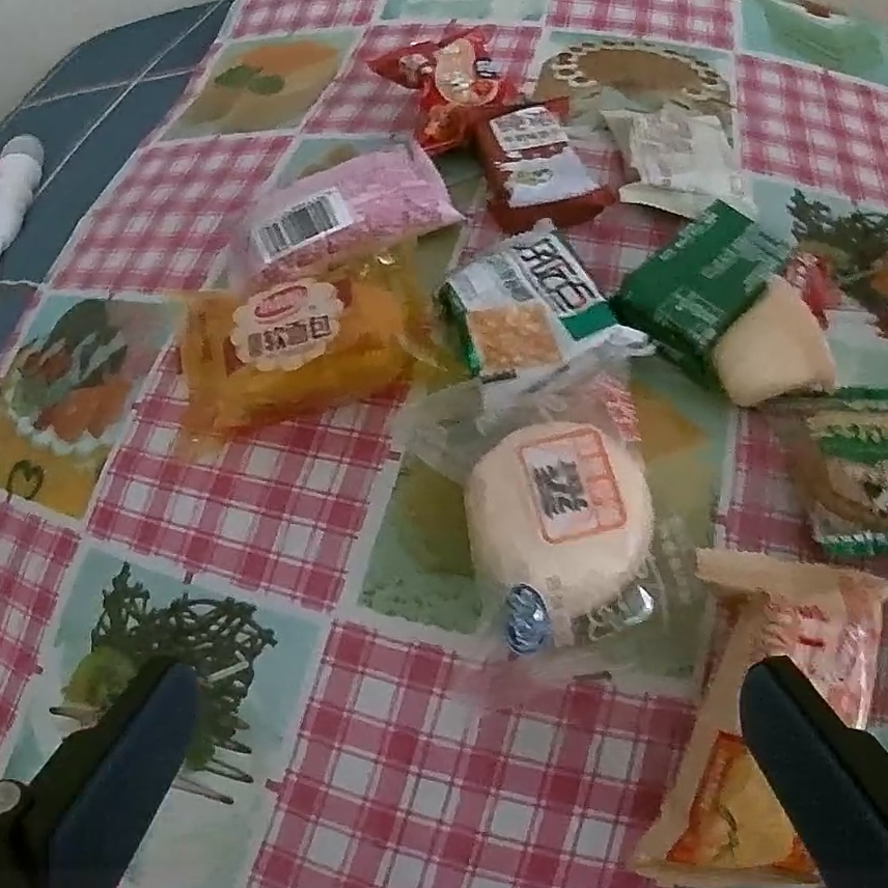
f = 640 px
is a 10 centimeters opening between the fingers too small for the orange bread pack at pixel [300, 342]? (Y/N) N
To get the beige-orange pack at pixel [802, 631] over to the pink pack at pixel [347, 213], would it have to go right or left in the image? left
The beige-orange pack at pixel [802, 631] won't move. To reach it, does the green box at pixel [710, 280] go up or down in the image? down
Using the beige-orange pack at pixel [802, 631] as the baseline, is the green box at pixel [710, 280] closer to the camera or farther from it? farther
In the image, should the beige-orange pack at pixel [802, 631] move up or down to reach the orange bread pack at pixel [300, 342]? up
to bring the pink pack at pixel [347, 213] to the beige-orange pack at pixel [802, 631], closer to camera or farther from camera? closer
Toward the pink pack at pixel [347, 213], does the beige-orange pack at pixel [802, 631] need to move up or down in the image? up
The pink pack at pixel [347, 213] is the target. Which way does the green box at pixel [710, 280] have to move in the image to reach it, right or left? left
